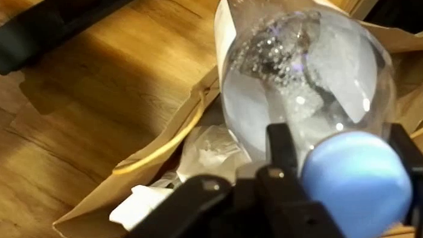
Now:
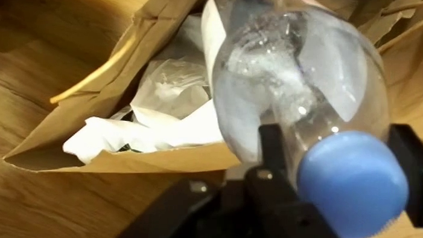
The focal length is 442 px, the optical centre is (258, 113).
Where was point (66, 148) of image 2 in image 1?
[112, 217]
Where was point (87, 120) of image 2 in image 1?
[134, 188]
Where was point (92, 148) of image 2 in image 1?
[137, 216]
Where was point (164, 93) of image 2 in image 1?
[208, 160]
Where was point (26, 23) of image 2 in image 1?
[67, 87]
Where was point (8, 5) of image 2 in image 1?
[51, 69]
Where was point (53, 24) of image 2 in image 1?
[92, 87]
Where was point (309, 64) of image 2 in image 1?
moved
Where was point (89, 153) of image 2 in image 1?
[133, 221]
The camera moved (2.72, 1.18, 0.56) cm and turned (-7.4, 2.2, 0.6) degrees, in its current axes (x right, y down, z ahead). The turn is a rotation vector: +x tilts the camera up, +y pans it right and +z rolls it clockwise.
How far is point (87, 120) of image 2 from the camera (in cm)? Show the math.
Same point in image 1: (134, 188)
Lens distortion: small
With the camera's turn undone = (134, 188) rotated by (7.4, -2.2, -0.6) degrees = (118, 132)
Disparity in x = 118 − 87 = 31 px
Pixels from centre = 118 − 258 = -140 px
Depth = (focal length × move right − pixels from centre × move ahead) / disparity = (442 × 2.72 − (-140) × 0.56) / 31 = (1202.24 − (-78.4)) / 31 = 1280.64 / 31 = 41.3 cm
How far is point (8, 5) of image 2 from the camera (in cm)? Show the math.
Same point in image 1: (51, 69)
Lens distortion: small
With the camera's turn undone = (51, 69) rotated by (7.4, -2.2, -0.6) degrees = (24, 11)
Disparity in x = 24 − 8 = 16 px
Pixels from centre = 24 − 258 = -234 px
Depth = (focal length × move right − pixels from centre × move ahead) / disparity = (442 × 2.72 − (-234) × 0.56) / 16 = (1202.24 − (-131.04)) / 16 = 1333.28 / 16 = 83.3 cm
